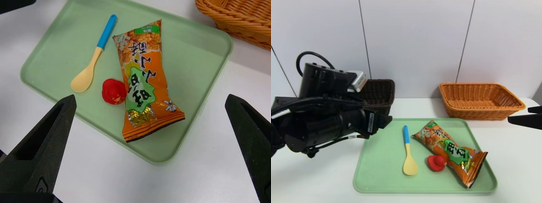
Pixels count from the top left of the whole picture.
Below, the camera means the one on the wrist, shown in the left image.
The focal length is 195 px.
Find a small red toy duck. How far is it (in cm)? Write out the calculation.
Position in the image: (114, 91)
Edge pixels: (112, 104), (115, 79)
Apparent size = √((115 - 112)² + (104 - 79)²) = 25 px
Physical size ≈ 4.7 cm
Depth = focal length × physical size / apparent size = 195 × 4.7 / 25 = 36.7 cm
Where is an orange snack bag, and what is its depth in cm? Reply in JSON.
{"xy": [146, 80], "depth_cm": 31.3}
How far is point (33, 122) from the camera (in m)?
0.404
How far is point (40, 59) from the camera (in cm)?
44.4
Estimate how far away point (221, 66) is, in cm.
34.4
